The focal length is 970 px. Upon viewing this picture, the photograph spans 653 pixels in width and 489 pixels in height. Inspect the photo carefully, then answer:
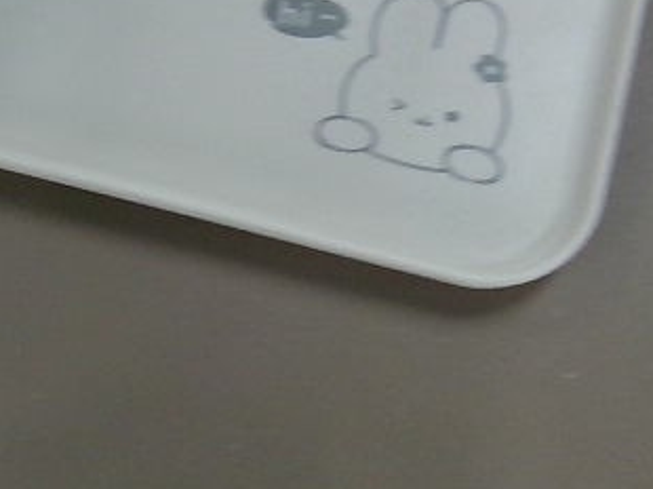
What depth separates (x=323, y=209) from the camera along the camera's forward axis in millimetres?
307

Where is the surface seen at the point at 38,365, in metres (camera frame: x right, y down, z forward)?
(-0.088, 0.037, 0.291)

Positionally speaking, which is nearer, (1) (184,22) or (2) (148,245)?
(2) (148,245)

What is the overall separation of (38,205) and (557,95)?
17.0cm

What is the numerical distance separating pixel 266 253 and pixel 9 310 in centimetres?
8.2

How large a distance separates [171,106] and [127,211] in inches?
1.50

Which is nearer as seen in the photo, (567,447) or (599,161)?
(567,447)

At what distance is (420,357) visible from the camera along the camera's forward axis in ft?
0.97

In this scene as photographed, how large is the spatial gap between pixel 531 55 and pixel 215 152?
0.352 feet

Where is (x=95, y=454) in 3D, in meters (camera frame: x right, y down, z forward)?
(-0.069, 0.063, 0.284)

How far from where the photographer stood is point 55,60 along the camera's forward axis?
319mm

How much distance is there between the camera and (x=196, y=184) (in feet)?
1.01

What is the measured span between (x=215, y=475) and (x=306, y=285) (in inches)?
2.51

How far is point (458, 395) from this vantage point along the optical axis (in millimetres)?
294

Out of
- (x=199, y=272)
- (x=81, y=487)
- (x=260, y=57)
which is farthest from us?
(x=260, y=57)

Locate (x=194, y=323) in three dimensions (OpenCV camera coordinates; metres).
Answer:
(-0.040, 0.024, 0.297)

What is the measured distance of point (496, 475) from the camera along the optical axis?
28.8cm

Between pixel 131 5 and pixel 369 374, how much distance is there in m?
0.15

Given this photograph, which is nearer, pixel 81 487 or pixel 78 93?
pixel 81 487

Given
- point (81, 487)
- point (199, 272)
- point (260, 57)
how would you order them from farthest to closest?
point (260, 57) > point (199, 272) > point (81, 487)

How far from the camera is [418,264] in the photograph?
11.65 inches

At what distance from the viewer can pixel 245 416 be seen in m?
0.29

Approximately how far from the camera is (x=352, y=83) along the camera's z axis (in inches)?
12.62
